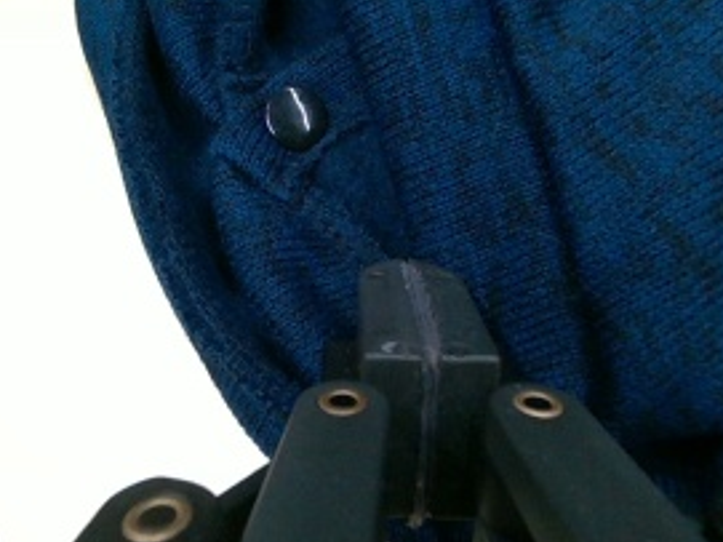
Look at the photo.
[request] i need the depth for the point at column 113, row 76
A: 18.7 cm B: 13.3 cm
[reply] B: 13.3 cm
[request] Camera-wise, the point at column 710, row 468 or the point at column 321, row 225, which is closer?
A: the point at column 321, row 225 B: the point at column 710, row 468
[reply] B: the point at column 710, row 468
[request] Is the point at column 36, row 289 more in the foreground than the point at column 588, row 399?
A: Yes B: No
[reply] B: No
